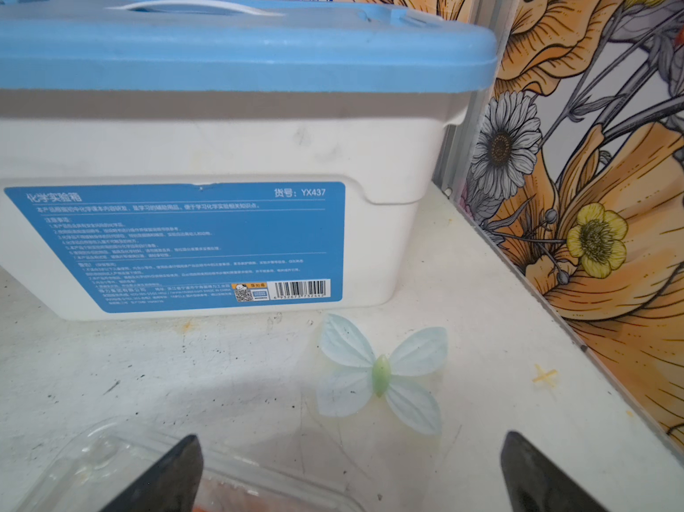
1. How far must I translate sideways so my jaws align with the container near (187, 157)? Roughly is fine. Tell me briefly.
8 centimetres left, more or less.
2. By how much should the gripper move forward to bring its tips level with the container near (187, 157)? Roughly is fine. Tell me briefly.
Roughly 10 centimetres.
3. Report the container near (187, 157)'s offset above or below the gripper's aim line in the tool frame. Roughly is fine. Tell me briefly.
Go 7 centimetres up.
